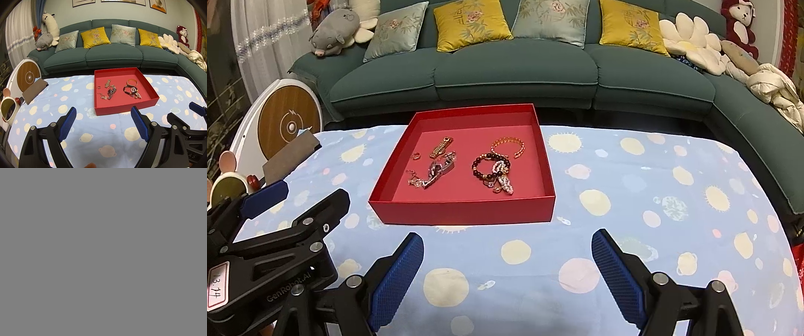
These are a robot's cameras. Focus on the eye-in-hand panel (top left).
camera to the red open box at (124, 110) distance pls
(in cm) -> 26.1 centimetres
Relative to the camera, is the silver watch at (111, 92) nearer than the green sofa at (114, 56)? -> yep
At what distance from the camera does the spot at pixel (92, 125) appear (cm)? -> 24.3 centimetres
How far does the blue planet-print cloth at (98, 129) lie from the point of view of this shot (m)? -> 0.232 metres
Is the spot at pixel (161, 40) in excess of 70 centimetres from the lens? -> yep
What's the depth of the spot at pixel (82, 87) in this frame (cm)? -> 39.0 centimetres
